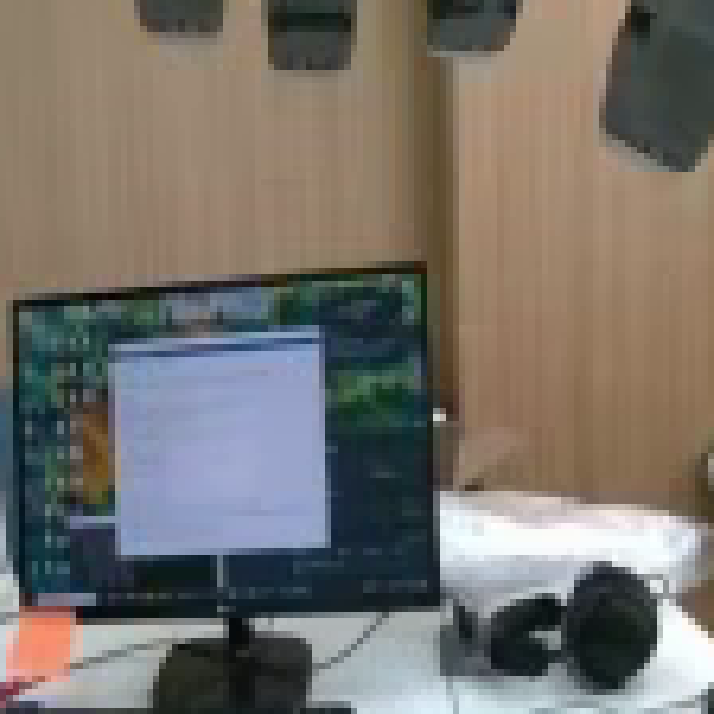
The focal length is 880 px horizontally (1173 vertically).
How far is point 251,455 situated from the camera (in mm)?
1105

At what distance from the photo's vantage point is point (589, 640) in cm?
108.4

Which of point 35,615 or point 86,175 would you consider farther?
point 86,175

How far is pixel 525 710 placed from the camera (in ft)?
3.453

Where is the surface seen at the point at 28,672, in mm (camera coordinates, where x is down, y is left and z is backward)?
(301, 415, -1065)

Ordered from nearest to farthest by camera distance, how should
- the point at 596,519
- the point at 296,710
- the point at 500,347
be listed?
1. the point at 296,710
2. the point at 596,519
3. the point at 500,347

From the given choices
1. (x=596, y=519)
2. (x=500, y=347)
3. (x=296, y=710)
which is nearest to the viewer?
(x=296, y=710)

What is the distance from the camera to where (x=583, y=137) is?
8.900ft

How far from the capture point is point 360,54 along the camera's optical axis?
2.827 metres

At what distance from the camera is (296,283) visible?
111.0 centimetres

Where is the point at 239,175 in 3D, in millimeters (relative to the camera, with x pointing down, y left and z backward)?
(-443, 384, -2817)

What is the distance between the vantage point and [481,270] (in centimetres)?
269.3

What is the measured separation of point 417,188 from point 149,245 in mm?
881

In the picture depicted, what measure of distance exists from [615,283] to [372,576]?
187.1 cm

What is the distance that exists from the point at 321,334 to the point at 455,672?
37.3 cm

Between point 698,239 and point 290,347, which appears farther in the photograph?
point 698,239

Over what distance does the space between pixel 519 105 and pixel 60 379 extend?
1.877 meters

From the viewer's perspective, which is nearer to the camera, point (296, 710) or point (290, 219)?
point (296, 710)

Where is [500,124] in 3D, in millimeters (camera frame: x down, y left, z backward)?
(-523, -422, -2670)

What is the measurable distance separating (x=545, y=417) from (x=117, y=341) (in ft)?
6.109

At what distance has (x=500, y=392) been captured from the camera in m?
2.722

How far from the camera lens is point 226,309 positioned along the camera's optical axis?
43.78 inches

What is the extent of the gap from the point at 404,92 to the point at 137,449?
6.354 feet
